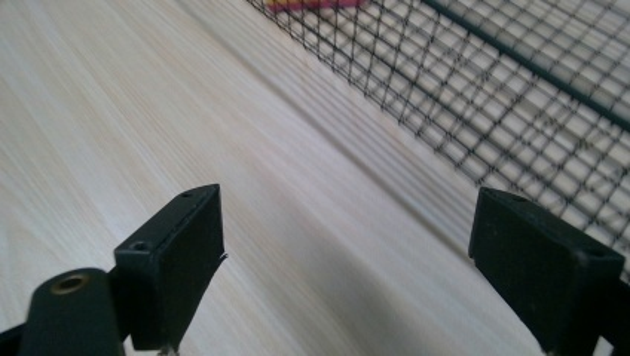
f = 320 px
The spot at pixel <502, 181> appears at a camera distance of 0.170 m.
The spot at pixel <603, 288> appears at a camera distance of 0.061 m.
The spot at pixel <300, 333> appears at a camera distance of 0.145 m.
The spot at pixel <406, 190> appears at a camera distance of 0.170 m.
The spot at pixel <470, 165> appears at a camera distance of 0.174 m.
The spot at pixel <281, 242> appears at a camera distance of 0.161 m.
